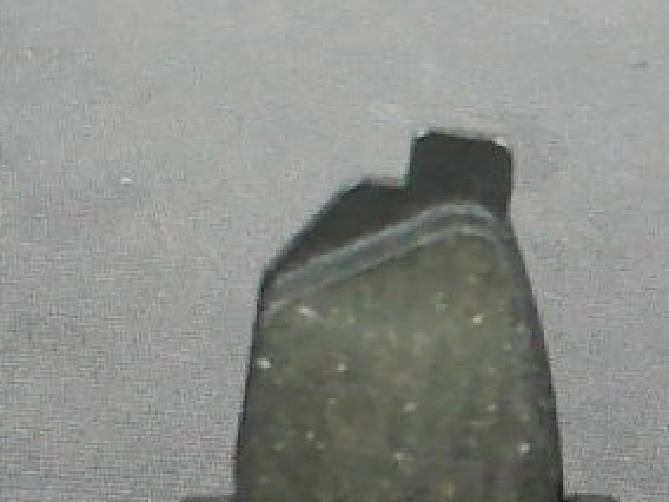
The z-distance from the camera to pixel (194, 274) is 17.9 in.
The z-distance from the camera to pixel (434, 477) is 4.6 in.
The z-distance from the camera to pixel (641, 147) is 20.1 in.
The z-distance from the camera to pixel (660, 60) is 22.2 in.
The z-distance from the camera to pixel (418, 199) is 5.5 in.
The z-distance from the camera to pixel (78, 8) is 23.8 in.
